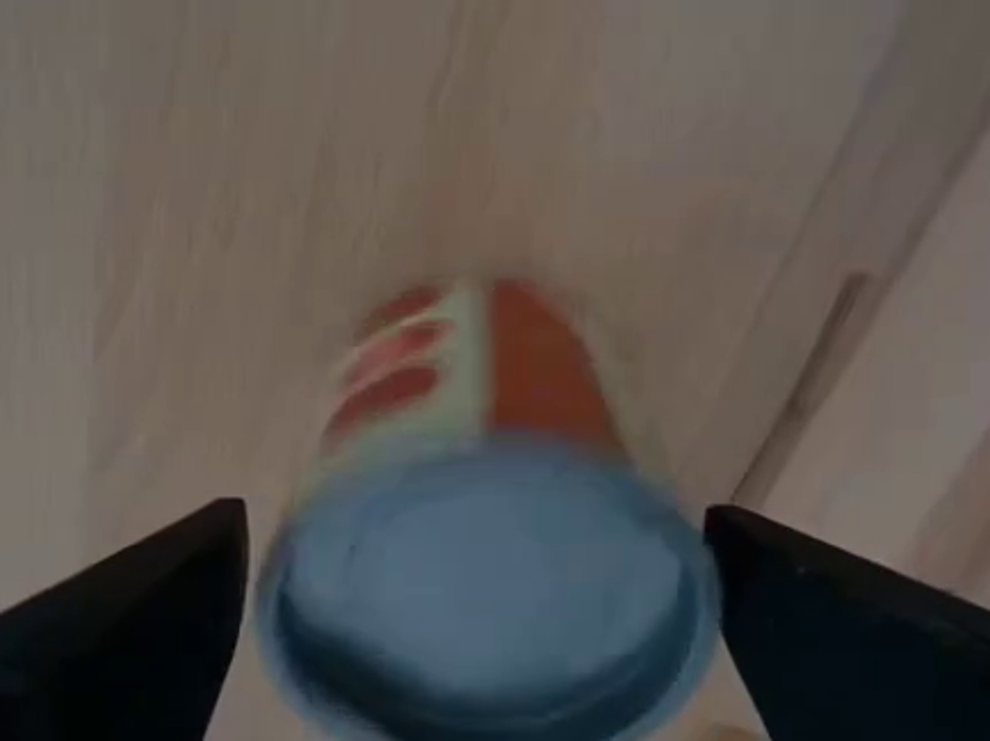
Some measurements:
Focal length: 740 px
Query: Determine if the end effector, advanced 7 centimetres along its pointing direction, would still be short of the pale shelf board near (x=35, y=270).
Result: No.
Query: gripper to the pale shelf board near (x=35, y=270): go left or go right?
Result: Left.
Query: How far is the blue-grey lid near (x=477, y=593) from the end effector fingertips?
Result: Approx. 0.8 centimetres.
